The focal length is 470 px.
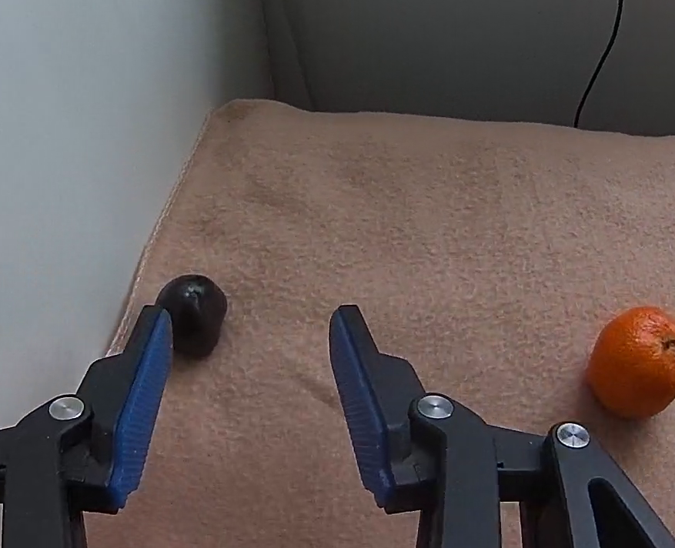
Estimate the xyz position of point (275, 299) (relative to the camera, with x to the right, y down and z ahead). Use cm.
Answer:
(-2.2, 0.9, 16.8)

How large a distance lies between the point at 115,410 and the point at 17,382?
0.048 m

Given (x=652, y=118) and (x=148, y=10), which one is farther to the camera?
(x=652, y=118)

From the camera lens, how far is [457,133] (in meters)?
0.216

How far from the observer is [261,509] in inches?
4.98

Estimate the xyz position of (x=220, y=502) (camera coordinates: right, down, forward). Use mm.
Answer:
(-31, 69, 127)

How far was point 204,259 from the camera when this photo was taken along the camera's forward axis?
0.577 feet

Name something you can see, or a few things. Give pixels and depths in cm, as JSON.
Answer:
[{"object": "dark fruit", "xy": [193, 312], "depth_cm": 14.4}]

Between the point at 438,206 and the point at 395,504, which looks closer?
the point at 395,504

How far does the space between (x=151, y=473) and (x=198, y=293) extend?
0.198ft

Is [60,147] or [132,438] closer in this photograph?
[132,438]

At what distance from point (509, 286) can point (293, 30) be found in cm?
26.8

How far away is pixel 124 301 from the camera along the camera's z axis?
15.9cm

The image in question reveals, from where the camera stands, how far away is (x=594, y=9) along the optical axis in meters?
0.276

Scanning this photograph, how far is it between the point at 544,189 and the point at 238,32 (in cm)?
20.3

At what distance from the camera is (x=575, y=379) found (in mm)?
149

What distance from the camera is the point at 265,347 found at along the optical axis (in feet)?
0.515

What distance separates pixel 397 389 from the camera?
91mm
